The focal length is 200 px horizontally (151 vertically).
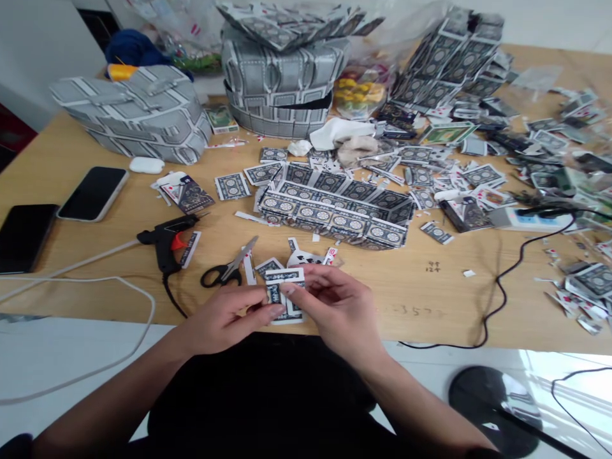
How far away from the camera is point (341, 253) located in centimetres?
36.8

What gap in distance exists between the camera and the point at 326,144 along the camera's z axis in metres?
0.439

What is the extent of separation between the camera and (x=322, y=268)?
23.4 centimetres

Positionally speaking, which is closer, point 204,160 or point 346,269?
point 346,269

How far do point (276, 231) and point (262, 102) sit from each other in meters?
0.323

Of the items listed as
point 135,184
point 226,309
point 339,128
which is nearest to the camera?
point 226,309

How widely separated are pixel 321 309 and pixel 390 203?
0.294m

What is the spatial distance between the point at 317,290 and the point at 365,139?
392 millimetres

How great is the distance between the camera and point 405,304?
0.349 m

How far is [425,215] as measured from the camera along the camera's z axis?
438 mm

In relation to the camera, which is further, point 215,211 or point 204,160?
point 204,160

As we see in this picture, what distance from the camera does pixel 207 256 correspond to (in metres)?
0.325

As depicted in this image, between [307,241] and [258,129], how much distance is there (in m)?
0.356

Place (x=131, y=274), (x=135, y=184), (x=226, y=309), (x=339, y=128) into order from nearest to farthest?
(x=226, y=309) → (x=131, y=274) → (x=135, y=184) → (x=339, y=128)

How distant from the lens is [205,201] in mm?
351

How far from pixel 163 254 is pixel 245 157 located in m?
0.311

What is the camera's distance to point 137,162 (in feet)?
1.199

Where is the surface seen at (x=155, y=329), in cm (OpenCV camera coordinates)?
(-19.4, 17.3, 23.9)

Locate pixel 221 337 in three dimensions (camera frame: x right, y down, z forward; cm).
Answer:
(-8.8, 15.0, 20.0)

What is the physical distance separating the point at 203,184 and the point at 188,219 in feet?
0.363

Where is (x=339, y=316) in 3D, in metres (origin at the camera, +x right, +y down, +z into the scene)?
(0.032, 0.112, 0.200)

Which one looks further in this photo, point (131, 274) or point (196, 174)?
point (196, 174)

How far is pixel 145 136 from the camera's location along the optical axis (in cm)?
31.1
